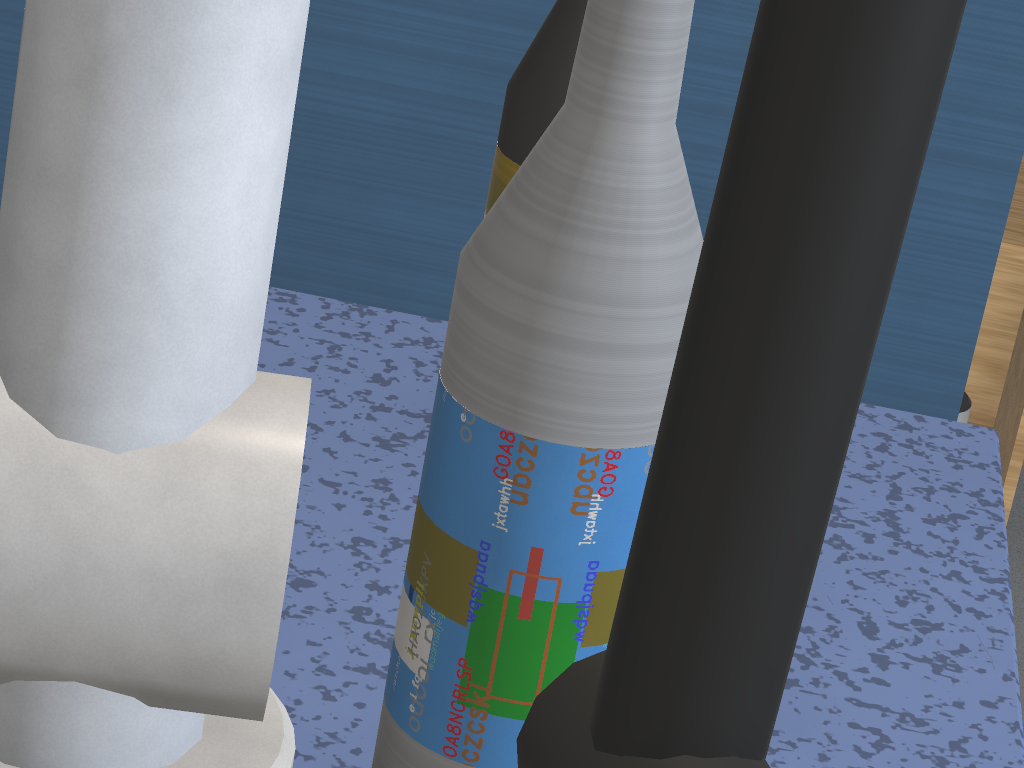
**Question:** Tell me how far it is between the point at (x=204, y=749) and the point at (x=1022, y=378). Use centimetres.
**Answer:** 213.5 centimetres

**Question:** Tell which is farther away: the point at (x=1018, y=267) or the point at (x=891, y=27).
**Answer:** the point at (x=1018, y=267)

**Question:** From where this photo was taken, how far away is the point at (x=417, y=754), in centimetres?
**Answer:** 94.9 centimetres

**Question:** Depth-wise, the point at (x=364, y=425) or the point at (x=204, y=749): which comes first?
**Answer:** the point at (x=204, y=749)

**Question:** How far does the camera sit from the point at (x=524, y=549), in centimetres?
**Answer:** 90.8 centimetres

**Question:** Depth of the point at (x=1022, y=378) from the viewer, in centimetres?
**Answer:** 298.6 centimetres

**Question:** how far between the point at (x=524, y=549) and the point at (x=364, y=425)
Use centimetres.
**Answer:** 33.2 centimetres

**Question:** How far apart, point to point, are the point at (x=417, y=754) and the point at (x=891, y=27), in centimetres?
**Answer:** 31.7 centimetres

